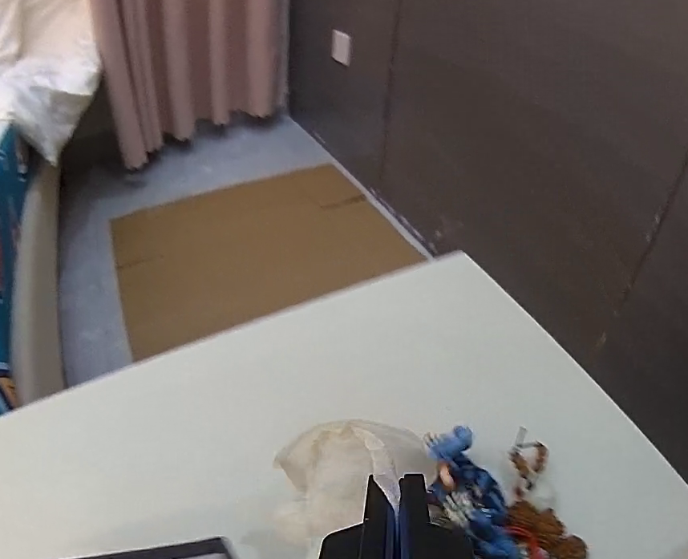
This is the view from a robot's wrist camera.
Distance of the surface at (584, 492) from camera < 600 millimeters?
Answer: yes
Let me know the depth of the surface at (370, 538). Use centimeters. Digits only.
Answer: 9.0
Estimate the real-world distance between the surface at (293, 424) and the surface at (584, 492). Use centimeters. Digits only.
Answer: 18.1
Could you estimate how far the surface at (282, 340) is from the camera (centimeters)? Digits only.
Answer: 33.9
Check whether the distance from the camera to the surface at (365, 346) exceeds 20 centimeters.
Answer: yes
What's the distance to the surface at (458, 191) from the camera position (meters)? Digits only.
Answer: 1.006
